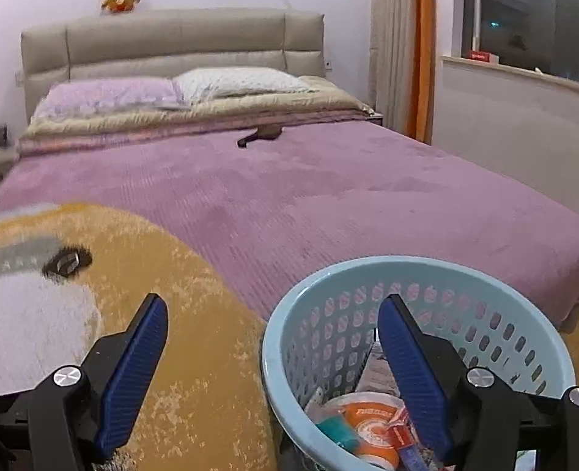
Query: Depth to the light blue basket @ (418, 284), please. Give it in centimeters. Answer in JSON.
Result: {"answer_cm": 39.3}
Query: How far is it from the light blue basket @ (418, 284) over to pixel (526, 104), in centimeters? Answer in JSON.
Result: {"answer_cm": 175.2}
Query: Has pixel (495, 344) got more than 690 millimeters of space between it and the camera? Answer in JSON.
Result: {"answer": false}
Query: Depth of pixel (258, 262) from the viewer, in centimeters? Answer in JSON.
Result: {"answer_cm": 70.3}
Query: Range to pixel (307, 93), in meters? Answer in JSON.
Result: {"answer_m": 1.814}
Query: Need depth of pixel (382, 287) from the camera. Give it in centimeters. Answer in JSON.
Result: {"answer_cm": 39.6}
